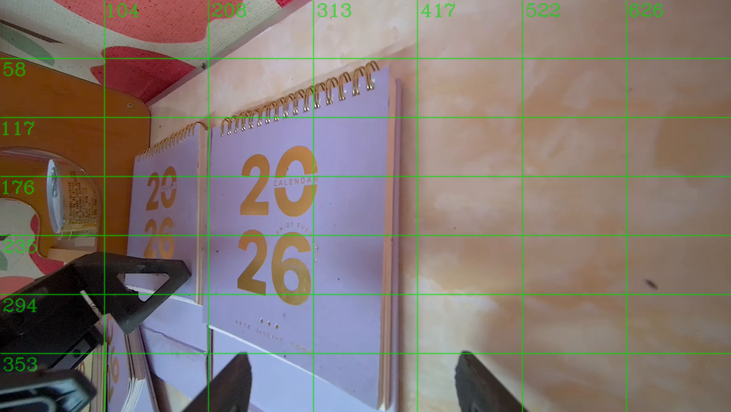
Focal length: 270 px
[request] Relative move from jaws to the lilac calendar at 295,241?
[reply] Head 3.2 centimetres left, 0.8 centimetres up and 6.7 centimetres forward.
